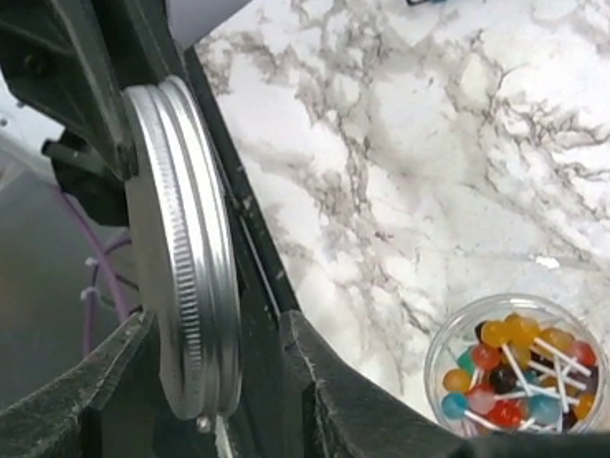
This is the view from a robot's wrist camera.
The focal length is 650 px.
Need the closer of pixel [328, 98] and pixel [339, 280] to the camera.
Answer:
pixel [339, 280]
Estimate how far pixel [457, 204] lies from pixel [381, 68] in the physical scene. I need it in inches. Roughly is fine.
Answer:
6 inches
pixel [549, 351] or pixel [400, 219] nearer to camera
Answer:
pixel [549, 351]
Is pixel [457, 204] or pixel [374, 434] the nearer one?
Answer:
pixel [374, 434]
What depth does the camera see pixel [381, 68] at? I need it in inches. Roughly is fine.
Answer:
22 inches
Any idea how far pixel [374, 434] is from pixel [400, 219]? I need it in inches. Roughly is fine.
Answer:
15 inches
